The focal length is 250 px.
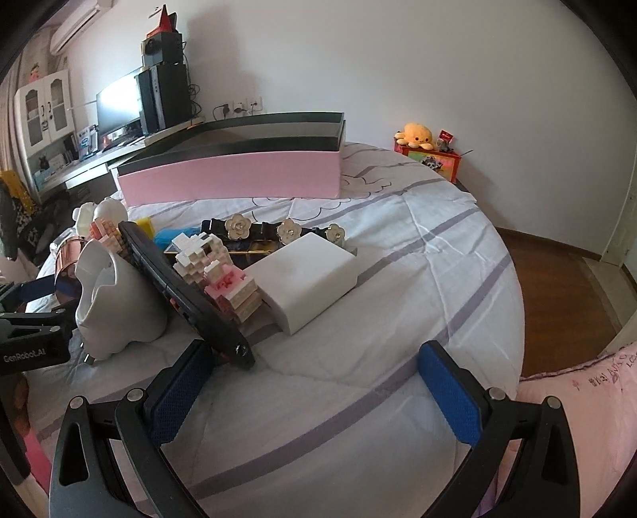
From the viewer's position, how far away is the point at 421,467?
6.5 centimetres

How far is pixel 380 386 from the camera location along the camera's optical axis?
92mm

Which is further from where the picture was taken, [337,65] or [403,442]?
[337,65]

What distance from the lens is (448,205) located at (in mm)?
213

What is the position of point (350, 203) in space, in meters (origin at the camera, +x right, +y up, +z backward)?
(0.034, 0.063, -0.214)

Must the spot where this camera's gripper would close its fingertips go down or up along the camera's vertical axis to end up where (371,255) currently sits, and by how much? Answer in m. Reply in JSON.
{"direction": "up", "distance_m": 0.048}

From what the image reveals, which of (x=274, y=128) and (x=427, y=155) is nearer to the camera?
(x=274, y=128)

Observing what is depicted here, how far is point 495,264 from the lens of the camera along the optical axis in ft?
0.488

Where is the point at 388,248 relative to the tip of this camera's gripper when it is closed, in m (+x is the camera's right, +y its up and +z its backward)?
(0.050, 0.053, -0.033)

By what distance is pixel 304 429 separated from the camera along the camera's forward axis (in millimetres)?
80

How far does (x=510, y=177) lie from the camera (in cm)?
111.5

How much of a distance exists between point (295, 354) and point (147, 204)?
26.9cm

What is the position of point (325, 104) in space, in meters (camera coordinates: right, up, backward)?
(0.061, 0.883, -1.068)

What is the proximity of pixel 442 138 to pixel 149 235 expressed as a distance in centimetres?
141.4

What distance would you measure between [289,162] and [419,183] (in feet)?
0.495

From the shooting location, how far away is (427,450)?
0.230ft

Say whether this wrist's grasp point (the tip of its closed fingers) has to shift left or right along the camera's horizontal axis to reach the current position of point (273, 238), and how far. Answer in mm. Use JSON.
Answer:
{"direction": "left", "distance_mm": 26}

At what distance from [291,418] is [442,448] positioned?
63 mm

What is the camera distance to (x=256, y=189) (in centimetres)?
22.5

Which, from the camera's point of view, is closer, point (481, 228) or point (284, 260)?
point (284, 260)

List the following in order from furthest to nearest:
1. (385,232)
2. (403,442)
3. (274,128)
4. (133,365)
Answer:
(274,128) > (385,232) > (133,365) > (403,442)

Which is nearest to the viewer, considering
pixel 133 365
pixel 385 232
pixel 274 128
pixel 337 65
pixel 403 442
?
pixel 403 442

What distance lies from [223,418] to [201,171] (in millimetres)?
223

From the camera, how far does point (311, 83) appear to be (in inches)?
39.12

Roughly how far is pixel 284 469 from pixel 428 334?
0.090m

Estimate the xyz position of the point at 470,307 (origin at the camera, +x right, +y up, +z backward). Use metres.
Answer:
(0.091, -0.020, -0.121)

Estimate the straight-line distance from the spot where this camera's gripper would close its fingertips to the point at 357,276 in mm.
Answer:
45
